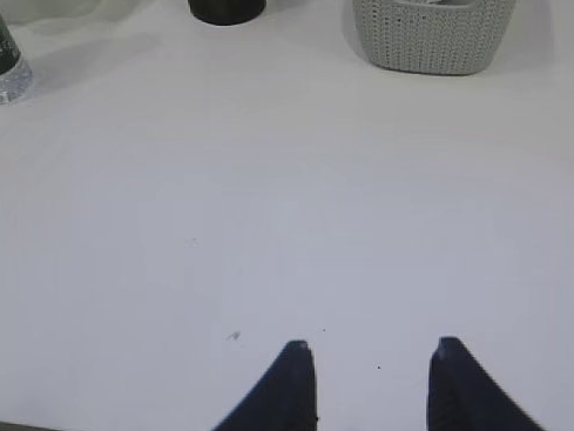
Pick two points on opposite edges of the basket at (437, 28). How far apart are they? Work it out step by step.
True size ≈ 13.5 cm
Opposite edges: (356, 25), (508, 25)
Apparent size = 508 − 356 = 152 px
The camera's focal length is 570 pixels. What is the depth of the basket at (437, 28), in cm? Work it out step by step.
Distance from the camera = focal length × true size ÷ apparent size = 570 × 13.5 ÷ 152 = 50.6 cm
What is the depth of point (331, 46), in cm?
57.5
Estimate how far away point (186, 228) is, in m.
0.423
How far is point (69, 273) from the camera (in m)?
0.397
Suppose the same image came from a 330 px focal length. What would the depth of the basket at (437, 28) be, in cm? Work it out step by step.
Distance from the camera = focal length × true size ÷ apparent size = 330 × 13.5 ÷ 152 = 29.3 cm
